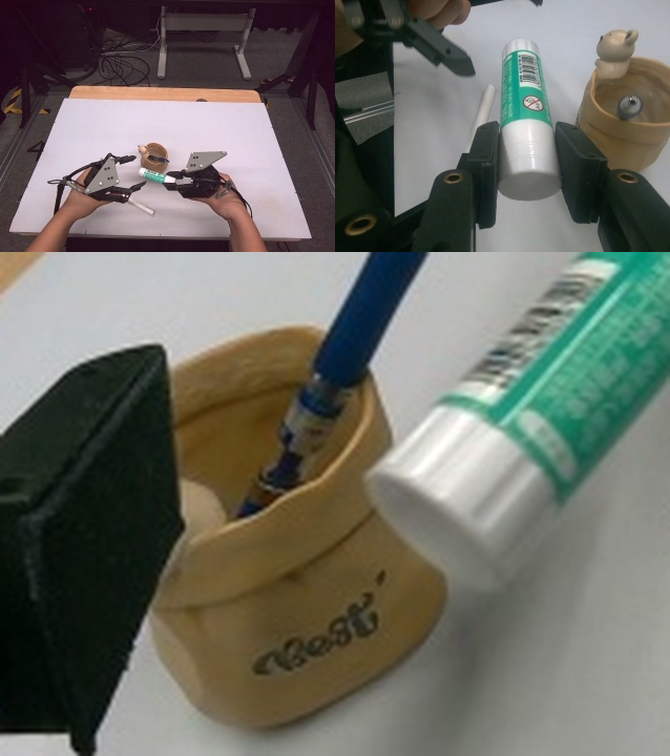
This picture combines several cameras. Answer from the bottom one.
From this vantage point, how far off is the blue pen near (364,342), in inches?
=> Somewhere near 7.0 in.
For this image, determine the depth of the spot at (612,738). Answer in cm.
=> 19.5 cm from the camera.
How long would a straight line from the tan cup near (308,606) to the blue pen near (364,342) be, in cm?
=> I'd say 6.3 cm.
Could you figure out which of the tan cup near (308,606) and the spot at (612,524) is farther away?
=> The spot at (612,524) sits farther back.
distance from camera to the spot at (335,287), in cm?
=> Approximately 35.6 cm.
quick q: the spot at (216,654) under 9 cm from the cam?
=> nope
